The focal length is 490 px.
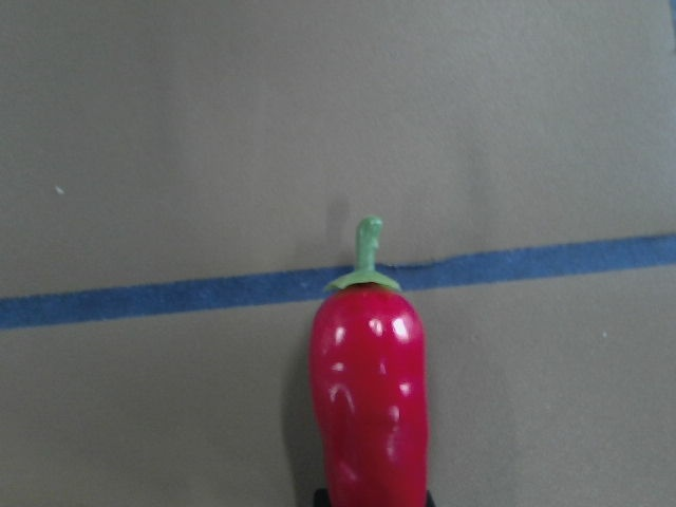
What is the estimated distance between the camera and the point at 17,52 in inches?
6.42

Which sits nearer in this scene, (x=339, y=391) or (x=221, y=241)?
(x=339, y=391)

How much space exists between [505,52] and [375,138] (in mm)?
52

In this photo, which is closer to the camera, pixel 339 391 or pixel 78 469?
pixel 339 391

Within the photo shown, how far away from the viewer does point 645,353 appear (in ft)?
0.520

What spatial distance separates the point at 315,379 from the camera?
5.55 inches

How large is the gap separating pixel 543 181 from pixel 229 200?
4.05 inches

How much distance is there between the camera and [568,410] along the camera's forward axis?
0.157 m

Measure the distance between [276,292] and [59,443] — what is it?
3.31 inches

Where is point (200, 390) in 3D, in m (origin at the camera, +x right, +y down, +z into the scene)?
(-0.045, 0.043, 0.160)

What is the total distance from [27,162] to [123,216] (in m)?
0.037

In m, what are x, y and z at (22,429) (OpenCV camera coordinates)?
(-0.103, 0.056, 0.159)

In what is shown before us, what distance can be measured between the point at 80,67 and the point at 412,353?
0.465ft

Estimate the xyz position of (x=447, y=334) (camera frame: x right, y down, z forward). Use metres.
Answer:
(0.035, 0.025, 0.158)

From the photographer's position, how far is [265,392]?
159 mm

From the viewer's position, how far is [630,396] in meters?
0.158

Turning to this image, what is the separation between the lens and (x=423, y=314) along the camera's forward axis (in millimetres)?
159

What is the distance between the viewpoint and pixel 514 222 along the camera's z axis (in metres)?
0.160

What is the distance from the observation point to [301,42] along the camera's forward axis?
6.41 inches

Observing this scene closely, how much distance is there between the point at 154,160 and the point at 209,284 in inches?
1.77
